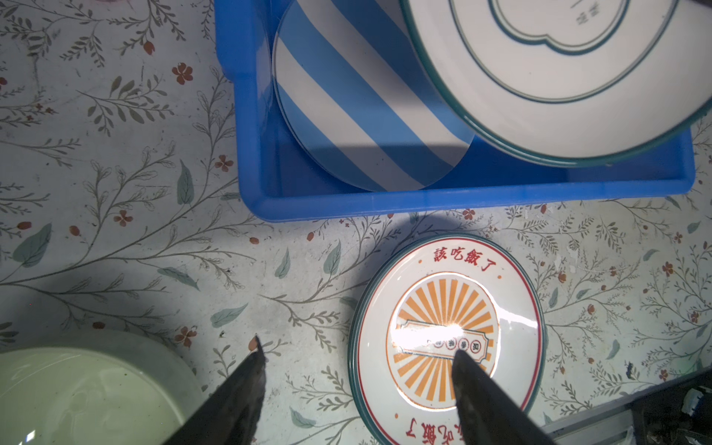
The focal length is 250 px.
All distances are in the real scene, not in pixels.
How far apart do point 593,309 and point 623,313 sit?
0.05 meters

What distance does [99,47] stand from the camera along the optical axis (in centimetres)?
20.4

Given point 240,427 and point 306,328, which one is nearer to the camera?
point 240,427

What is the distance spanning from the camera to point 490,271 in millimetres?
260

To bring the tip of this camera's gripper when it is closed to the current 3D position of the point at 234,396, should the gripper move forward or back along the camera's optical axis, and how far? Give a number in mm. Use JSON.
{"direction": "back", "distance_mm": 22}

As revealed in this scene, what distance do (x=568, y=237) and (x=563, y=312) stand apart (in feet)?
0.28

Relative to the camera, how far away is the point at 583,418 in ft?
0.98

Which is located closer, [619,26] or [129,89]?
[619,26]

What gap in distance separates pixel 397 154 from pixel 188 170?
0.614 feet

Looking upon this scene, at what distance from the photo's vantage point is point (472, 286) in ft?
0.86

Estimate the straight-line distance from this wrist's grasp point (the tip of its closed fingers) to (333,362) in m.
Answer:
0.16

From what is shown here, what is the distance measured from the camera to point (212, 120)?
0.22m

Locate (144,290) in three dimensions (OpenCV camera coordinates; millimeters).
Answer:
(-174, 52, 204)

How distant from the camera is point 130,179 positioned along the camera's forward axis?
205mm

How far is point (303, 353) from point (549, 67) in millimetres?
275

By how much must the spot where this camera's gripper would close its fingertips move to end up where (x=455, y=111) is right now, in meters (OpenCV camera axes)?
(0.058, -0.110, 0.049)

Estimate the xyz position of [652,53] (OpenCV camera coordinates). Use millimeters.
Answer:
(180, -96, 152)

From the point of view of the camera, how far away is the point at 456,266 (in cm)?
25.6

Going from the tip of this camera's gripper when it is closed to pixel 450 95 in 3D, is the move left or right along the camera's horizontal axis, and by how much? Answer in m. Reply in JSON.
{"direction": "right", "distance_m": 0.053}

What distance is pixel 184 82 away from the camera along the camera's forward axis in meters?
0.22

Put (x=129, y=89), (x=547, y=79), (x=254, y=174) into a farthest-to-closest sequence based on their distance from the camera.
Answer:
(x=129, y=89), (x=547, y=79), (x=254, y=174)

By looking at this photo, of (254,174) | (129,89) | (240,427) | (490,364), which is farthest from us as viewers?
(490,364)

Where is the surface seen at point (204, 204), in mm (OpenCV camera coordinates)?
(-132, -14, 216)

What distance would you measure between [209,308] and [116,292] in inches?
2.74

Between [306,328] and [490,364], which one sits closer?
[306,328]

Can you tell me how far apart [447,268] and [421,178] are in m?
0.09

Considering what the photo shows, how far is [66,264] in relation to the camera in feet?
0.64
